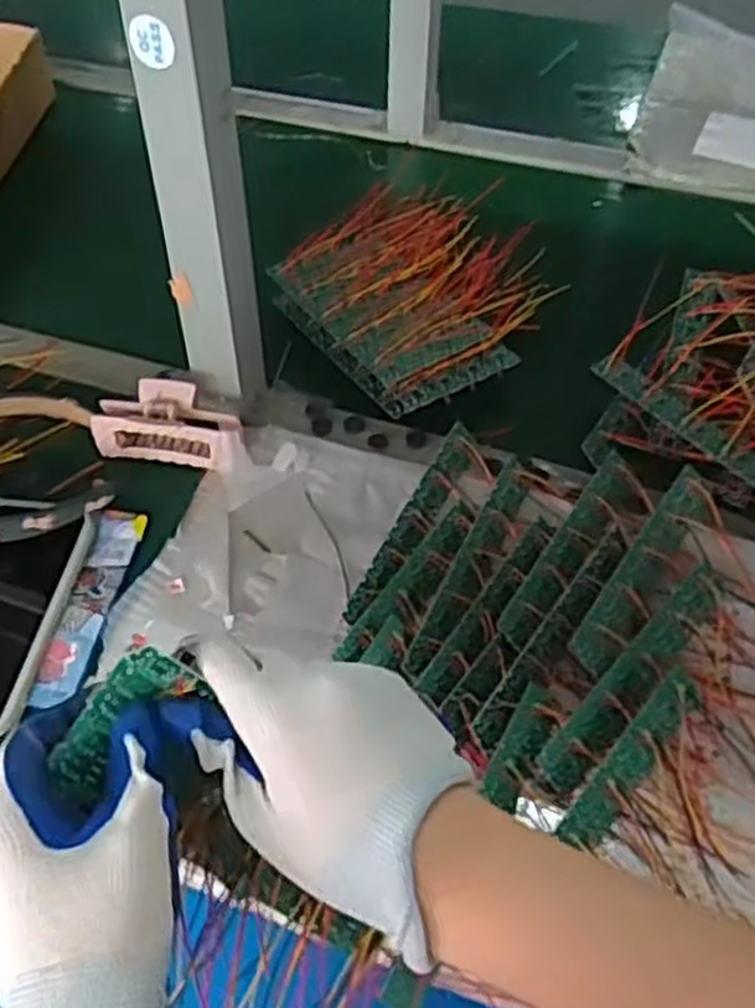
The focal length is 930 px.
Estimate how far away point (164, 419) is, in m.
0.639
